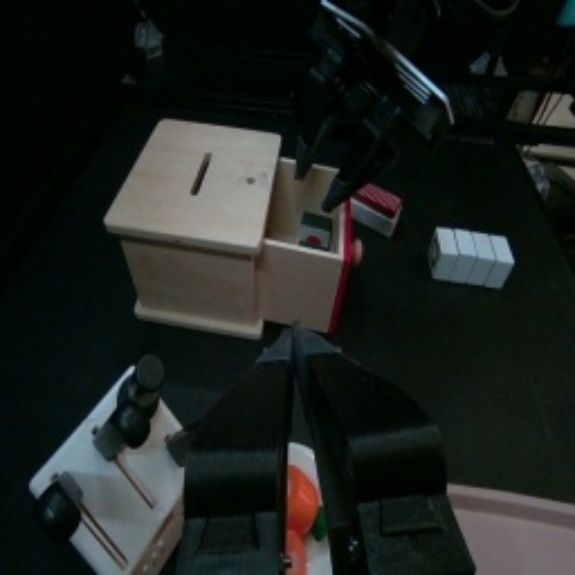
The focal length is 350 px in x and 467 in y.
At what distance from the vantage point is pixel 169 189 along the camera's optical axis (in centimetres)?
34.2

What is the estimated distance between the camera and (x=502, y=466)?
0.330 m

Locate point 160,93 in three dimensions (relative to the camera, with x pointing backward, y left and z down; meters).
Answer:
(-0.656, 0.240, -0.277)

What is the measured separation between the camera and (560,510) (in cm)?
30.1

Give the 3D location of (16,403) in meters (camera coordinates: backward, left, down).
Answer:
(-0.339, 0.265, 0.083)

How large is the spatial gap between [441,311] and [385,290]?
0.225 feet

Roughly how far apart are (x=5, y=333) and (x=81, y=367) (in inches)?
3.85

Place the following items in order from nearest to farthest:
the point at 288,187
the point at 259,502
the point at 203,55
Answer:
1. the point at 259,502
2. the point at 288,187
3. the point at 203,55

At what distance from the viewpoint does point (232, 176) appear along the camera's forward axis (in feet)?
1.176

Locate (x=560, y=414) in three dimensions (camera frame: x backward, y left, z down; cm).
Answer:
(-36.1, -28.1, 9.7)

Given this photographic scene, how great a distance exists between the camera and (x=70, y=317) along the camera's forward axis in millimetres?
395

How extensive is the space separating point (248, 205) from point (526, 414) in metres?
0.325

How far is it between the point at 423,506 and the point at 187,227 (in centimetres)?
28.2

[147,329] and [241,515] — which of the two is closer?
[241,515]

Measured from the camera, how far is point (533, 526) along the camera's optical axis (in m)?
0.303

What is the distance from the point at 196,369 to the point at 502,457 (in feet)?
1.010

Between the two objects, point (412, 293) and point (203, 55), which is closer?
point (412, 293)

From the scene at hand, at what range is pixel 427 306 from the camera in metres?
0.428

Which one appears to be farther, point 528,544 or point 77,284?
point 77,284

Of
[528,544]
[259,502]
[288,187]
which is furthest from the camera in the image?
[288,187]

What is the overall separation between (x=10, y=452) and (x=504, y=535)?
1.441 ft

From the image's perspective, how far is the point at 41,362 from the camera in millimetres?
363

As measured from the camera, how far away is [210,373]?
0.365 m
